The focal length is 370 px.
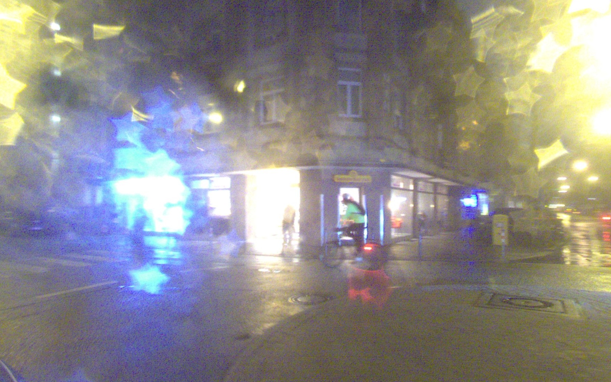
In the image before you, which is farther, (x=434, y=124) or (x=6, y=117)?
(x=6, y=117)

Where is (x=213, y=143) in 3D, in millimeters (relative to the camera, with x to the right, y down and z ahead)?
(-4508, -2253, 18012)

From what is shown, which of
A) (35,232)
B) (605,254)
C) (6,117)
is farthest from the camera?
(6,117)

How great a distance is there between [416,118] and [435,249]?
7975 mm

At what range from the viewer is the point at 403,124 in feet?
58.6

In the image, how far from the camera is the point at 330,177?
47.2 ft

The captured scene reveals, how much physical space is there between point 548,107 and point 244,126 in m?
13.0

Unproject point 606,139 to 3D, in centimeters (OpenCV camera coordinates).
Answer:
(2771, -457, 3381)

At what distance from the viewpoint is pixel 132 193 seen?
21704 mm

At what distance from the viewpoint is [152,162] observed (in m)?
20.7

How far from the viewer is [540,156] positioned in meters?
16.2

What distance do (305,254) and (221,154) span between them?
7.59 m

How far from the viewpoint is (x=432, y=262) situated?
34.6ft

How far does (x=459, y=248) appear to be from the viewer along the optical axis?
1383 cm

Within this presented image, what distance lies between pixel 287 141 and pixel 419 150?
7672 mm

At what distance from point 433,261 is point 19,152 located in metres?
34.3

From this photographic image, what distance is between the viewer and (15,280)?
828 centimetres

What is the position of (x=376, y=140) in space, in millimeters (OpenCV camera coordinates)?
(2845, -1985, 14840)

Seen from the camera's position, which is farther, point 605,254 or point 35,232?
point 35,232

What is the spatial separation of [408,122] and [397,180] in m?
3.70

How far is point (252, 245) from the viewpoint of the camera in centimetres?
1470

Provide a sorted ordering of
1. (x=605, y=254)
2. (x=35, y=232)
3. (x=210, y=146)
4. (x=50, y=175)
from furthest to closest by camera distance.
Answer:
(x=50, y=175)
(x=35, y=232)
(x=210, y=146)
(x=605, y=254)

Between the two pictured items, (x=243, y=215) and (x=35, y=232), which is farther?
(x=35, y=232)
